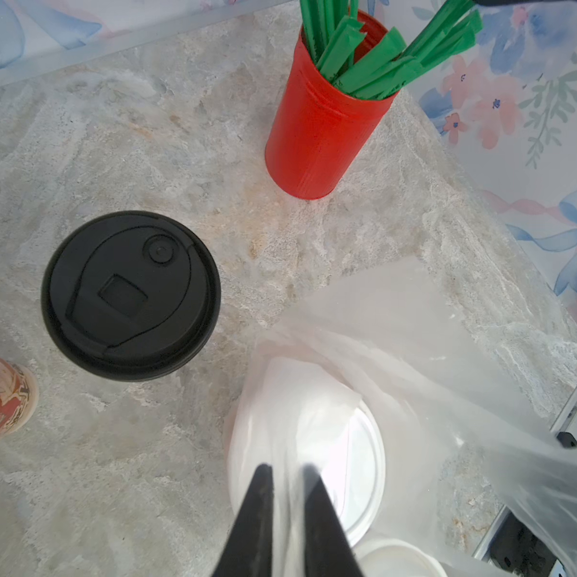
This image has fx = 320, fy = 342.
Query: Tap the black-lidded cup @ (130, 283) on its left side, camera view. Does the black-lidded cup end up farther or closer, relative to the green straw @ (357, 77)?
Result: closer
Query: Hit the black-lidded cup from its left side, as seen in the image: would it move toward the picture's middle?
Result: yes
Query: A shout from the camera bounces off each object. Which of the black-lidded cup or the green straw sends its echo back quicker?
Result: the black-lidded cup
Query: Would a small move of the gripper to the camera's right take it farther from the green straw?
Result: no
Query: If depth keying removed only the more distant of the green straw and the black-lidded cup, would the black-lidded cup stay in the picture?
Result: yes
